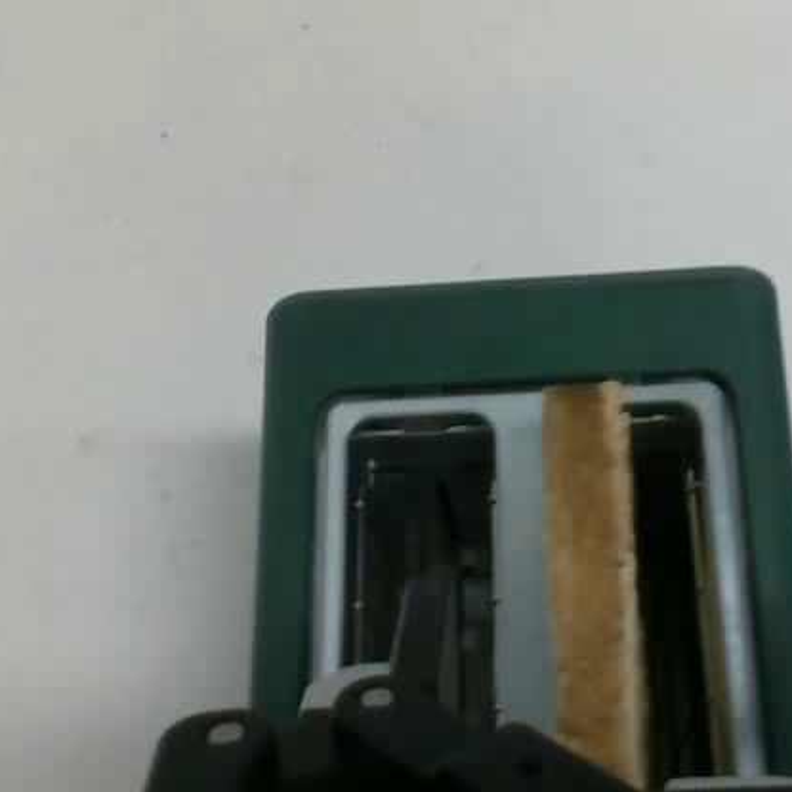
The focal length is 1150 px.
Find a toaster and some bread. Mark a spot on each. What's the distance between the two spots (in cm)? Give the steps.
Toaster: at (521, 315), depth ≈ 28.6 cm
Bread: at (588, 573), depth ≈ 21.0 cm
Gap in the image plane ≈ 5.8 cm
Depth gap = 28.6 − 21.0 = 7.6 cm
Straight-line distance = √(gap in the image plane² + depth gap²) = √(5.8² + 7.6²) = 9.6 cm
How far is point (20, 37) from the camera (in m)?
0.537
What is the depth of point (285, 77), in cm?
52.1
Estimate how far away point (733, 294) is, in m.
0.285
